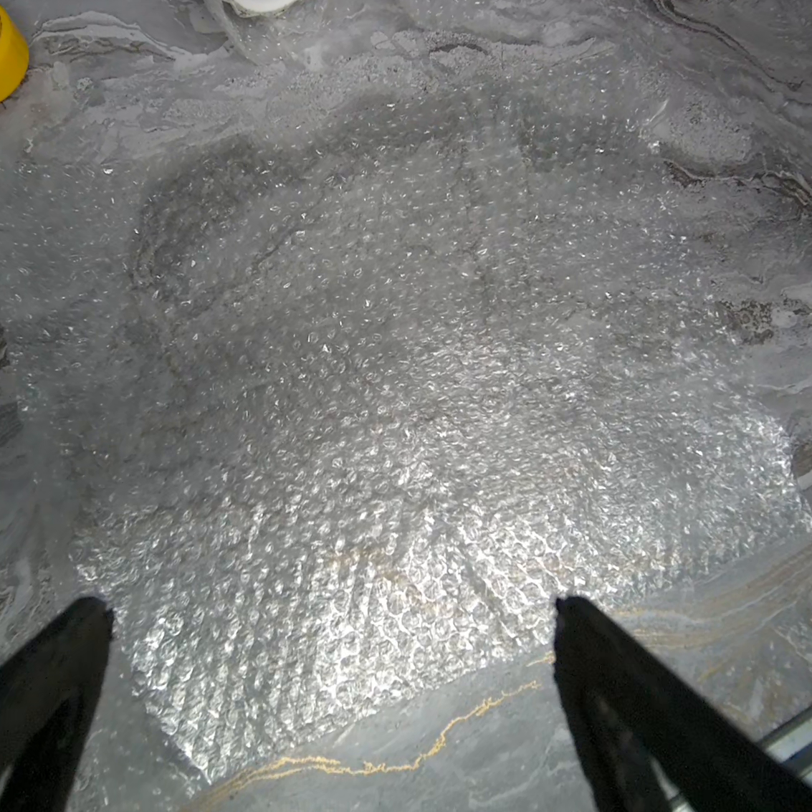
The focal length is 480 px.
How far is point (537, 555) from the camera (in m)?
0.261
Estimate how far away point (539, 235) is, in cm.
29.8
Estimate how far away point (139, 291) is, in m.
0.273
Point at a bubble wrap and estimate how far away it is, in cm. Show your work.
Pixel: (373, 344)
Edges: (67, 491), (725, 262)
Size in the image = sqrt((725 - 67)^2 + (491 - 262)^2) = 697 px
Physical size: about 40.8 cm
Distance = focal length * physical size / size in the image = 480 * 40.8 / 697 = 28.1 cm
